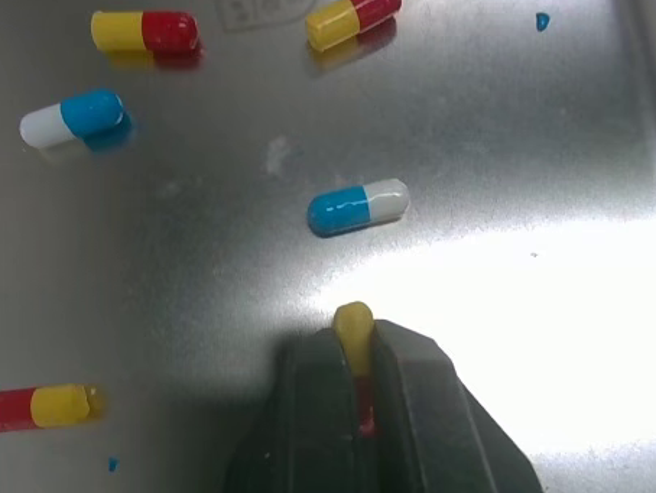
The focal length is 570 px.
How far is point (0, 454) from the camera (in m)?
0.10
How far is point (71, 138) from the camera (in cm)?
11.5
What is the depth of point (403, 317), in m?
0.10
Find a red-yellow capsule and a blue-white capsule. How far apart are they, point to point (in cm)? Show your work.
Red-yellow capsule: at (373, 2), depth ≈ 11.1 cm
Blue-white capsule: at (380, 203), depth ≈ 10.4 cm
Gap across the image ≈ 4.1 cm
Depth gap = 11.1 − 10.4 = 0.7 cm
Distance = √(gap across the image² + depth gap²) = √(4.1² + 0.7²) = 4.2 cm
